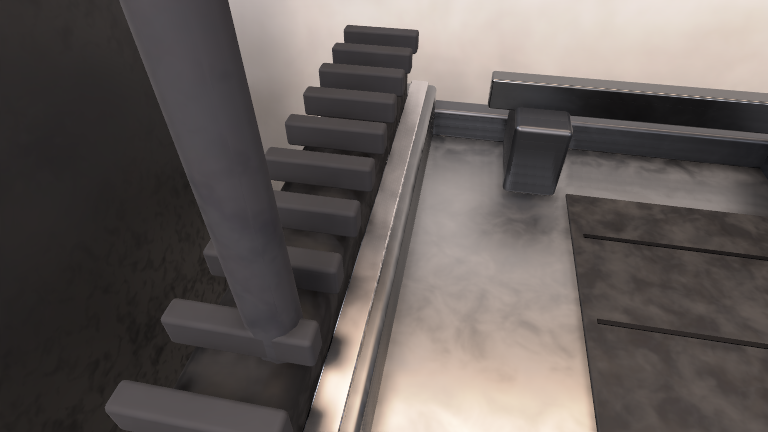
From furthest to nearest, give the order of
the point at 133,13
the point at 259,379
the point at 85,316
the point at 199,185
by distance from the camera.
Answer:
the point at 85,316 → the point at 259,379 → the point at 199,185 → the point at 133,13

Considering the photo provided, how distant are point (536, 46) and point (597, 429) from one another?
108.9 cm

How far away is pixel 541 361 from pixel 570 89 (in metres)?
0.473

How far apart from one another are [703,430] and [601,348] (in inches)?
5.67

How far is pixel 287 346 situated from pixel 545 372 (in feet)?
1.307

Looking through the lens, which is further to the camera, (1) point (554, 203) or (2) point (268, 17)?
(2) point (268, 17)

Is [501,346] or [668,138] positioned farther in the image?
[668,138]

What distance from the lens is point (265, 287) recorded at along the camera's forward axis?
0.376 m

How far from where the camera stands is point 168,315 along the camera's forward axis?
0.439 m

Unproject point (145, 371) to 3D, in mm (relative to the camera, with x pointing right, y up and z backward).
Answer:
(-458, -298, -915)

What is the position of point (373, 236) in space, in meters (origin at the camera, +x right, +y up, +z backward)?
(-0.015, -0.028, -0.660)

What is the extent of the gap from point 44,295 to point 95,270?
0.095m

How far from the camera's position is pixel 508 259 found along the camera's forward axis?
2.651 ft

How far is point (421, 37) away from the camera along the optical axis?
1409 mm

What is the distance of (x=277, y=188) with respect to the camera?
1.939 meters

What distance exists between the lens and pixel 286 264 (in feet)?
1.261

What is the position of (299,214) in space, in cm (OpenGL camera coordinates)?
(-9.8, 0.2, -55.4)

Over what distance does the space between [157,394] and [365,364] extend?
22.2cm

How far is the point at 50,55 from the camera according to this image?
621 millimetres

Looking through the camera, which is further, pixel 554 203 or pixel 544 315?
pixel 554 203

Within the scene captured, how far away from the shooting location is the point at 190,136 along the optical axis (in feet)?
0.917

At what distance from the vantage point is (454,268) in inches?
31.25

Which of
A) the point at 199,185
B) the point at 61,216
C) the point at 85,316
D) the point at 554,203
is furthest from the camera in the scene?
the point at 554,203
